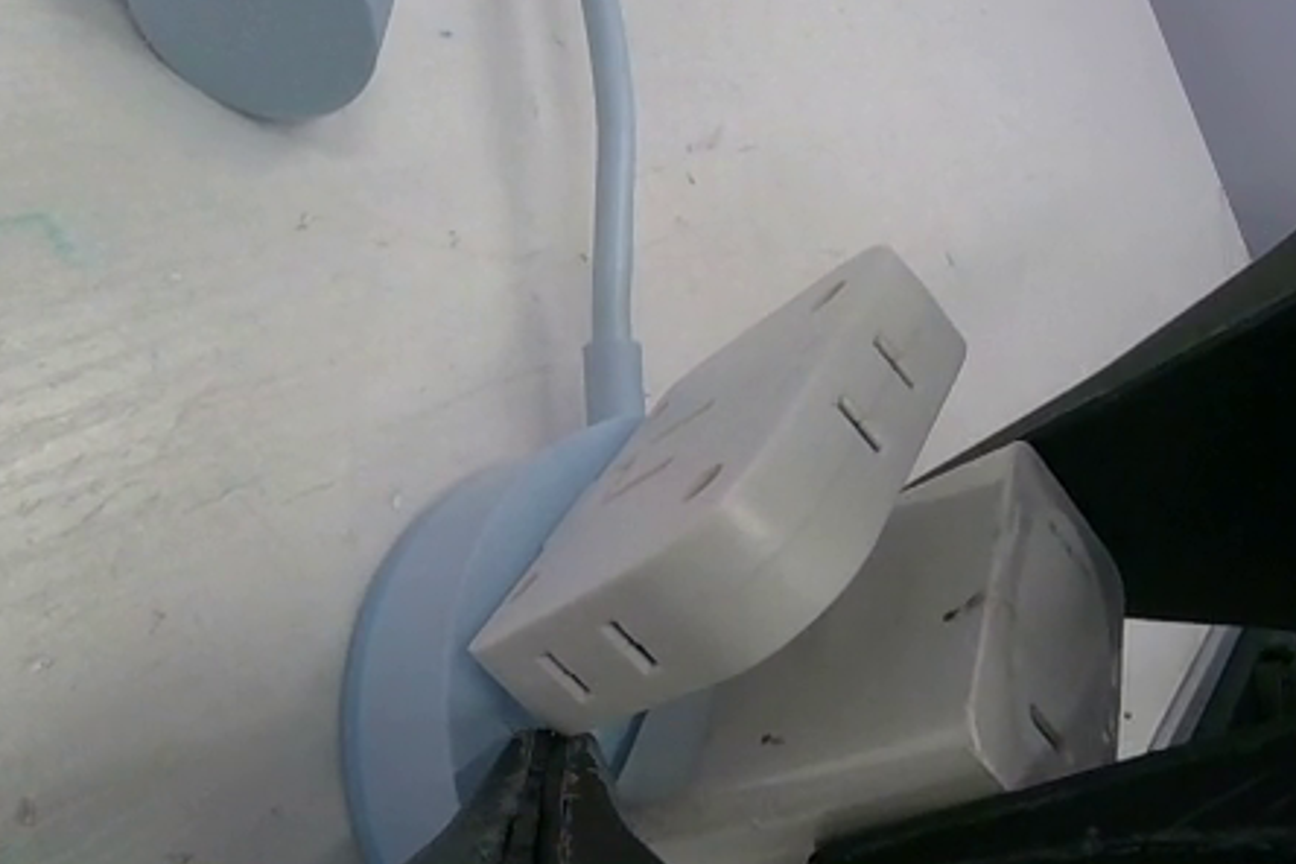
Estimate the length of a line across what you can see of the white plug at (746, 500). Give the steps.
True span ≈ 7.0 cm
Edge pixels: (558, 727), (924, 288)
Apparent span = √((924 - 558)² + (727 - 288)²) = 572 px
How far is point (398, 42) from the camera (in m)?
0.205
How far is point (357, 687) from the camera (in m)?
0.167
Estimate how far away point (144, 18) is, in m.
0.164
